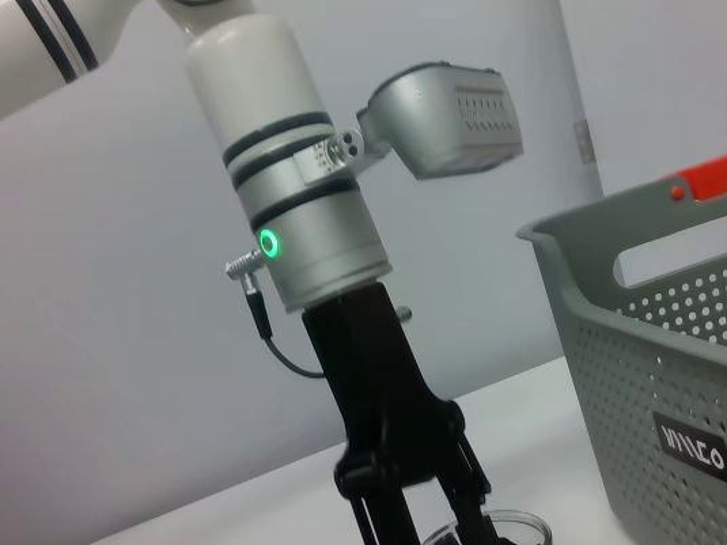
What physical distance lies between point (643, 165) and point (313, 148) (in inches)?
17.64

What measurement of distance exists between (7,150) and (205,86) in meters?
0.410

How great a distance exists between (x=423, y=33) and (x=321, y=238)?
46.0cm

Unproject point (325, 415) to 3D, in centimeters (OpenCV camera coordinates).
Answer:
(-4.0, 14.9, 85.6)

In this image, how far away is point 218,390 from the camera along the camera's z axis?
2.700 ft

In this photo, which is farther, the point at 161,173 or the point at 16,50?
the point at 161,173

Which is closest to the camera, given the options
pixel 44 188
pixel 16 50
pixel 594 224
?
pixel 16 50

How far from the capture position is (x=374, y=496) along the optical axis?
1.328ft

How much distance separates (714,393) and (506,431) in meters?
0.386

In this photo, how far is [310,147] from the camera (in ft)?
1.331

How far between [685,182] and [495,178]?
0.316 m

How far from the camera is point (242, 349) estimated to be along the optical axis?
0.823m

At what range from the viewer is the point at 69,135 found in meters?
0.756

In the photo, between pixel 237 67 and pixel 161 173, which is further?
pixel 161 173

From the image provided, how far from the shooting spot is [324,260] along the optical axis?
1.323ft

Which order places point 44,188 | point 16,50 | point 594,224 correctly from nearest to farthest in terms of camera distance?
point 16,50, point 594,224, point 44,188

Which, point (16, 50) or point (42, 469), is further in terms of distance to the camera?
point (42, 469)

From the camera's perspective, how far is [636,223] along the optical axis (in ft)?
1.759

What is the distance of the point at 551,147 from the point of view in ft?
2.765

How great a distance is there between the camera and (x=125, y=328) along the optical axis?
791mm

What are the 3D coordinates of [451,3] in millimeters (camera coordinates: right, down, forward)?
(86, -261, 801)

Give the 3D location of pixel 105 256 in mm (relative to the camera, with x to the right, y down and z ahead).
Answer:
(-241, -15, 777)

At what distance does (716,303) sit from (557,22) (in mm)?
377
